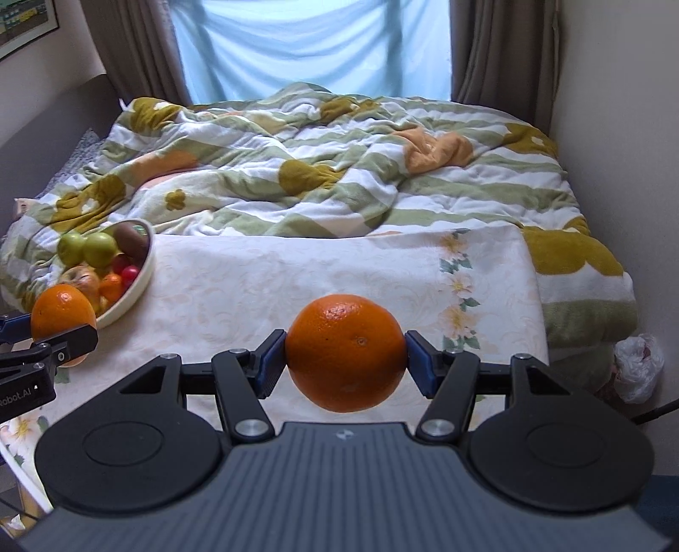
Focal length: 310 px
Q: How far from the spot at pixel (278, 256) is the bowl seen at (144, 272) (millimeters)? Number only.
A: 165
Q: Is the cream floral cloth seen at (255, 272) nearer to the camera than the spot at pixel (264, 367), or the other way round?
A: spot at pixel (264, 367)
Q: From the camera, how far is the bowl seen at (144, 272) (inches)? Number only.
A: 12.6
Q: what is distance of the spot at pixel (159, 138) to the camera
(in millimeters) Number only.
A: 893
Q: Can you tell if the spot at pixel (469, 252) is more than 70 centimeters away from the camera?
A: no
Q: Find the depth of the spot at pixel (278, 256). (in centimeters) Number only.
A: 36.0
